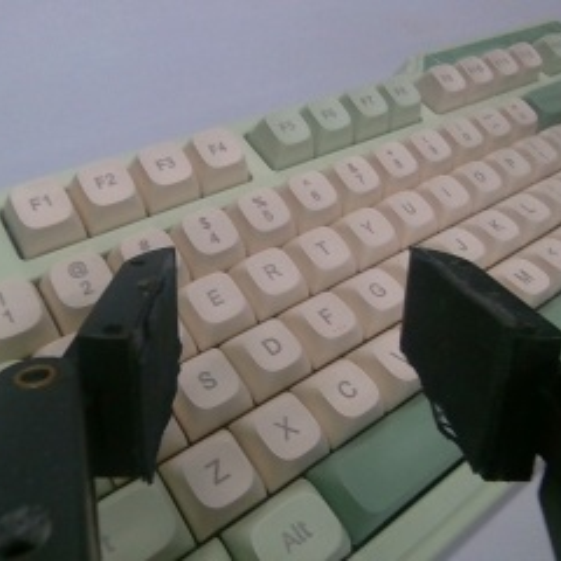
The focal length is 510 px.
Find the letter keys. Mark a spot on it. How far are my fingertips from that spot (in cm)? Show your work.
Where the fingertips would meet: pixel (285, 289), depth: about 11.2 cm
Letter keys: pixel (295, 340), depth: about 12.9 cm
Forward = object depth - fingertip depth = 12.9 - 11.2 = 1.7 cm
Right of the fingertips: about 0.4 cm
Down from the fingertips: about 1.3 cm
Straight-line distance = sqrt(forward^2 + right^2 + down^2) = sqrt(1.7^2 + 0.4^2 + 1.3^2) = 2.2 cm
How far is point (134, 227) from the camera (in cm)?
14.7
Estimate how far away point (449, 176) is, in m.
0.177
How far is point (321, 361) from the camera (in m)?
0.131
